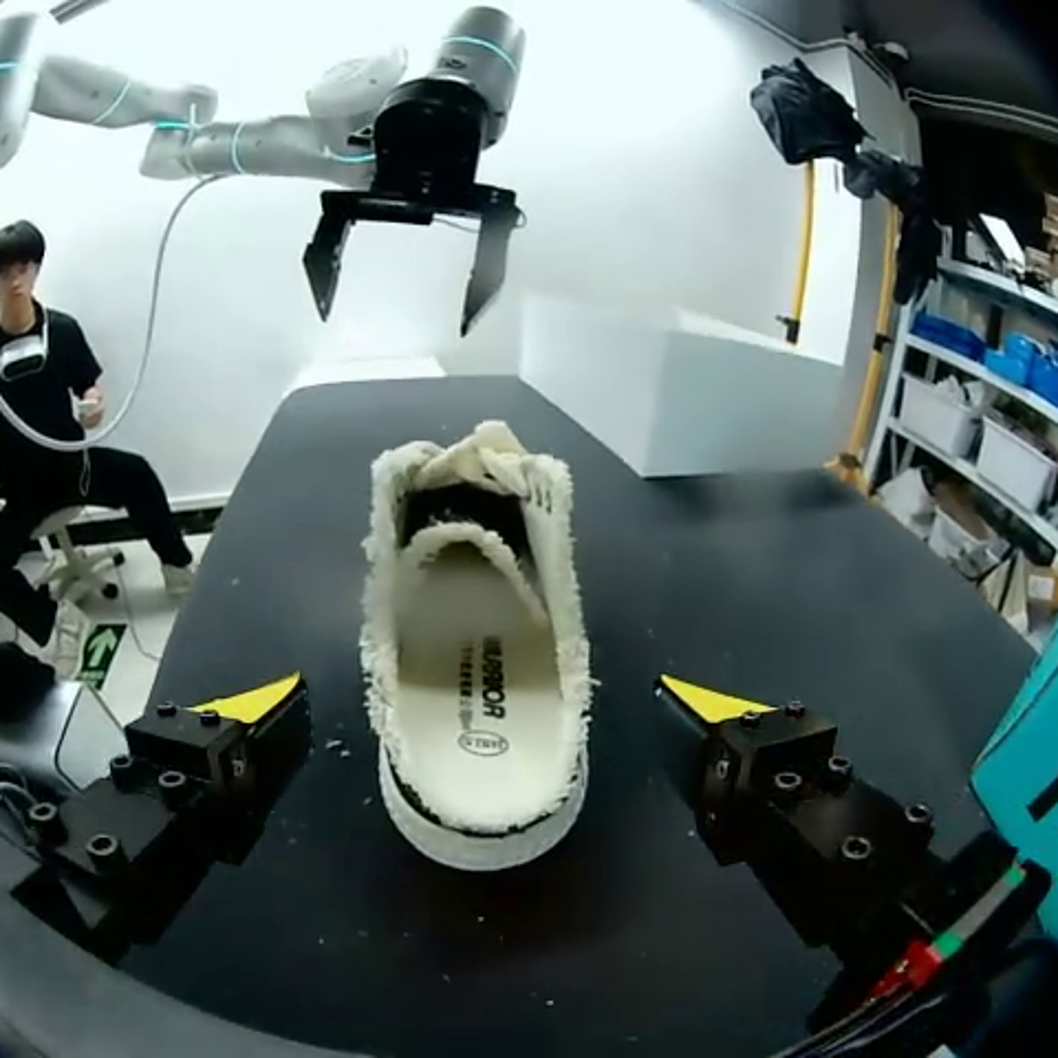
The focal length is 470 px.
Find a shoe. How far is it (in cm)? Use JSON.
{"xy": [474, 651], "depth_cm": 18.2}
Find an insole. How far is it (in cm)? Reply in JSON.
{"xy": [479, 715], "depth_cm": 15.7}
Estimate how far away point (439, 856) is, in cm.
13.1
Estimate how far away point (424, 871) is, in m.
0.13
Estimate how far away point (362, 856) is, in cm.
13.3
